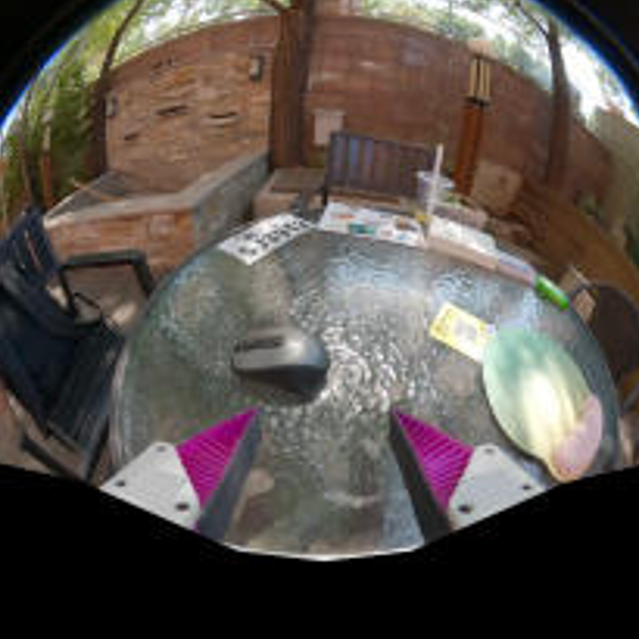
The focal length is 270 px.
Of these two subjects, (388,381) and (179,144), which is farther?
(179,144)

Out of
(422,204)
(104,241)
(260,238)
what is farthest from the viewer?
(104,241)

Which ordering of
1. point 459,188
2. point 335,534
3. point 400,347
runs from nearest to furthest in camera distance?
point 335,534 → point 400,347 → point 459,188

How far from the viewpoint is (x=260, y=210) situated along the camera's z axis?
2.032 m

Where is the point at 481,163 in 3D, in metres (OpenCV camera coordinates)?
(1.998, -1.920, 2.501)

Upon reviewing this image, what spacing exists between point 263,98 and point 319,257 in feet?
9.789

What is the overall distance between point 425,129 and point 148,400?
11.756 feet

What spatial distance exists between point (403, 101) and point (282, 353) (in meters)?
3.434

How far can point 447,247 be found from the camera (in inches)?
18.22

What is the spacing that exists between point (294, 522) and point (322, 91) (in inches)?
137.47

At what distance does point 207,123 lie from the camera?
236.4cm

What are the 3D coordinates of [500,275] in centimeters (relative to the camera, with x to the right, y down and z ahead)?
(34.7, -8.2, 43.6)

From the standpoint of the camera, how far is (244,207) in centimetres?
223.3

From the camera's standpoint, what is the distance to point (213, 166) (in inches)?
108.18

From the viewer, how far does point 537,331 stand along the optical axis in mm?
325

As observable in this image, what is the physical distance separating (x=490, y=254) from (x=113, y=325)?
3.311 feet

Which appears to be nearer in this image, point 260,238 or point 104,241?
point 260,238

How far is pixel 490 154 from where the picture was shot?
2.477 metres

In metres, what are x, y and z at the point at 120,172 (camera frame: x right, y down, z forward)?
(-2.929, -2.105, 2.672)

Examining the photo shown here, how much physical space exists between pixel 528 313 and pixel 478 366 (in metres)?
0.198

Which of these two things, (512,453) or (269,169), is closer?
(512,453)

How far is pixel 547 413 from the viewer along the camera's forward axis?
0.722 ft

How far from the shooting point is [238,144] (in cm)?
258.2
